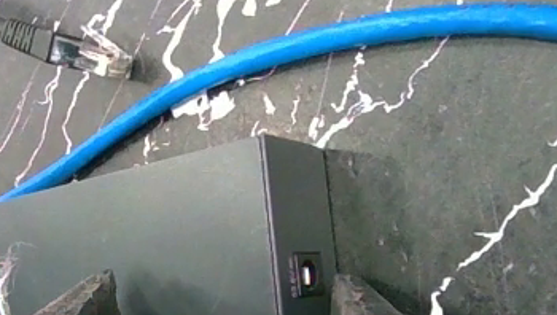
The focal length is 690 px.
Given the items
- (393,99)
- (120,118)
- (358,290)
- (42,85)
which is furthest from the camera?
(42,85)

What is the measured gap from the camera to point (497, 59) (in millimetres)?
139

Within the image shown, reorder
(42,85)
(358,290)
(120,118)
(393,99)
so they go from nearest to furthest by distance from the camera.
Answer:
(358,290), (393,99), (120,118), (42,85)

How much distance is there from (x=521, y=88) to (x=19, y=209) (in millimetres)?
125

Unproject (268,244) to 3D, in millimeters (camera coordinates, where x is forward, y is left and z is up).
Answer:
(132, 2, -17)

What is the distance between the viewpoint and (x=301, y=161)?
0.484 feet

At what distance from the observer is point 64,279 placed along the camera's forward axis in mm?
166

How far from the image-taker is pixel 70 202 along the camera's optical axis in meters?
0.166

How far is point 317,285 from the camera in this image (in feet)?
0.466

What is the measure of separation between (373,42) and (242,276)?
0.193 feet

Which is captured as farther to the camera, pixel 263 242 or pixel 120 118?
pixel 120 118

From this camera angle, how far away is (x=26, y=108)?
0.761 ft

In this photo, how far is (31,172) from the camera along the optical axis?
0.746 ft

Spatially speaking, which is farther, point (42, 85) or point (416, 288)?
point (42, 85)

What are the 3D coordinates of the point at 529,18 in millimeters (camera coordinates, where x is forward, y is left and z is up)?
(132, -46, 26)

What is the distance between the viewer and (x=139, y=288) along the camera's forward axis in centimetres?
15.1

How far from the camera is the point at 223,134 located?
0.587 feet

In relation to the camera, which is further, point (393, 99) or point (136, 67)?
point (136, 67)

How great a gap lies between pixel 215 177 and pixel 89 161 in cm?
7.9

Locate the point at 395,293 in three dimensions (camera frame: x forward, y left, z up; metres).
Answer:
(0.146, -0.025, -0.029)

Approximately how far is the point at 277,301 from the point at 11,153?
14.3 cm

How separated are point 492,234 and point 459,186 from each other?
0.012 metres
